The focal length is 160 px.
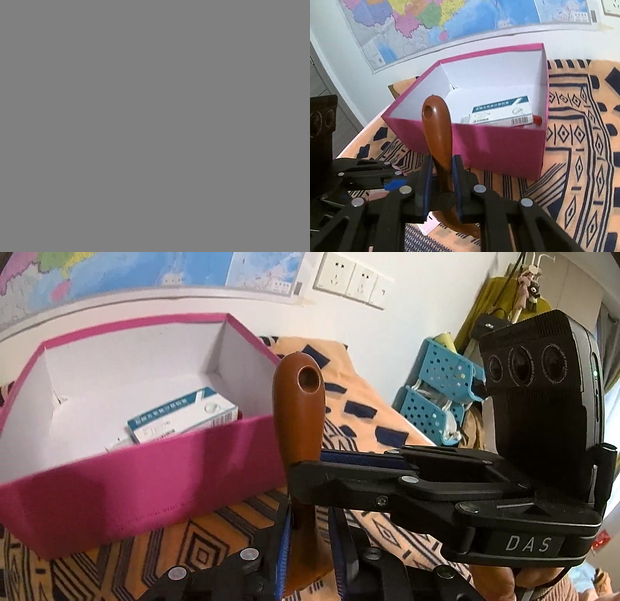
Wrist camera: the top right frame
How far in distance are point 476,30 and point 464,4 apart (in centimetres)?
7.8

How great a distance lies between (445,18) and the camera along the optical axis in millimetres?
355

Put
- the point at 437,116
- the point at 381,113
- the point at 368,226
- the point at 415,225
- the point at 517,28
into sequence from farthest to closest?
1. the point at 381,113
2. the point at 517,28
3. the point at 415,225
4. the point at 437,116
5. the point at 368,226

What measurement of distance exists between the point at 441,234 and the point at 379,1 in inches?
26.96

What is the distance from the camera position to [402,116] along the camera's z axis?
328 mm

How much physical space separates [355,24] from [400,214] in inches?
32.26

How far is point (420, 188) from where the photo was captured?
0.255 ft

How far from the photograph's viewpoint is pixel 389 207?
0.199ft

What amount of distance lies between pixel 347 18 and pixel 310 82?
2.708 feet

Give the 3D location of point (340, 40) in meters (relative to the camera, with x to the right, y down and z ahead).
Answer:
(-0.743, -0.530, 0.612)

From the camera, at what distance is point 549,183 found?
0.603 ft

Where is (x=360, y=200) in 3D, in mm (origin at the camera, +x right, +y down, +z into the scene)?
(-52, 39, 60)

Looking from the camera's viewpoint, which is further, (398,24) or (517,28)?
(398,24)

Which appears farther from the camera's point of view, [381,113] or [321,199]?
[381,113]

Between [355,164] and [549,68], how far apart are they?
1.309ft

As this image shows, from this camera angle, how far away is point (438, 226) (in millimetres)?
188

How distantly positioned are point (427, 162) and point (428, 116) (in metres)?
0.032

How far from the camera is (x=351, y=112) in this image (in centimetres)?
118.7

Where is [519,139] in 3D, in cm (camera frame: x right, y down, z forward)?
(5.6, 1.4, 15.3)

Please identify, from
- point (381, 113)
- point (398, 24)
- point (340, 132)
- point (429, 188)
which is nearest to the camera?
point (429, 188)

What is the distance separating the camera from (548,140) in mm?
240

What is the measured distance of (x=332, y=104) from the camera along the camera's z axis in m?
0.107
